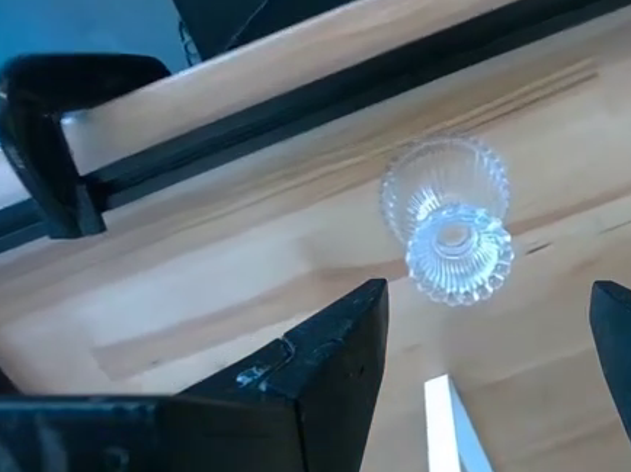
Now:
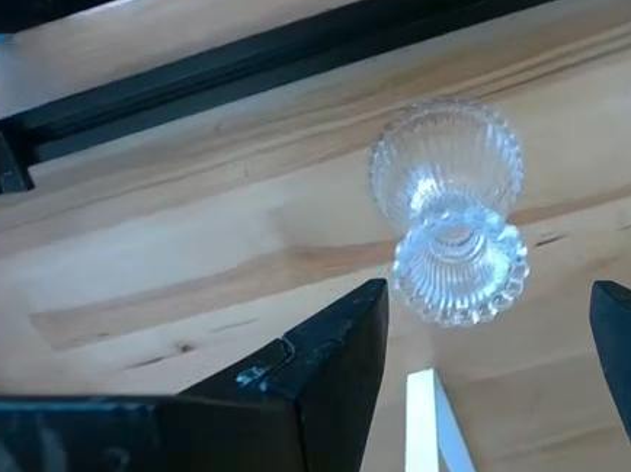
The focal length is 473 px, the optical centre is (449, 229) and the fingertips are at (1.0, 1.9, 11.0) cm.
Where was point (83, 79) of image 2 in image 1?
[146, 138]
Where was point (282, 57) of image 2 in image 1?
[303, 110]
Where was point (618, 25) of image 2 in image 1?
[575, 62]
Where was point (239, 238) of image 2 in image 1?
[272, 265]
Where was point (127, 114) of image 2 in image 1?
[180, 164]
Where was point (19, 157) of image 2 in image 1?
[96, 205]
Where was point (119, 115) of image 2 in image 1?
[175, 166]
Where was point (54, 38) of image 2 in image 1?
[123, 109]
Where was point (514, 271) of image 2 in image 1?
[502, 255]
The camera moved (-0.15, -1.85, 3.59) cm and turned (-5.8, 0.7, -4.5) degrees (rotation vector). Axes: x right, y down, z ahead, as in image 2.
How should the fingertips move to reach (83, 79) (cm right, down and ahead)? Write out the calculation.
Same point in image 1: (146, 138)
Lens distortion: small
Without the rotation = (146, 138) rotated by (5.8, -0.7, 4.5) degrees = (139, 61)
Parallax in x = 139 − 83 = 56 px
Pixels from centre = 139 − 449 = -310 px
Depth = (focal length × move right − pixels from centre × move ahead) / parallax = (473 × (-0.15) − (-310) × 3.59) / 56 = (-70.95 − (-1112.9)) / 56 = 1041.95 / 56 = 18.6 cm
Right of the camera ≈ -14.6 cm
Down from the camera ≈ -6.0 cm
Offset = (right, down, depth) − fingertips = (-14.6, -6.0, 18.6) − (1.0, 1.9, 11.0) = (-15.6, -7.9, 7.6) cm
Between the fingers? no
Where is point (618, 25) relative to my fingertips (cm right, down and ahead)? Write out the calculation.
Same point in image 1: (575, 62)
Lens distortion: small
Without the rotation = (575, 62) rotated by (5.8, -0.7, 4.5) degrees = (589, 17)
Parallax in x = 589 − 618 = -29 px
Pixels from centre = 589 − 449 = 140 px
Depth = (focal length × move right − pixels from centre × move ahead) / parallax = (473 × (-0.15) − 140 × 3.59) / (-29) = (-70.95 − 502.6) / (-29) = -573.55 / (-29) = 19.8 cm
Right of the camera ≈ 7.1 cm
Down from the camera ≈ -8.7 cm
Offset = (right, down, depth) − fingertips = (7.1, -8.7, 19.8) − (1.0, 1.9, 11.0) = (6.1, -10.6, 8.8) cm
Between the fingers? no
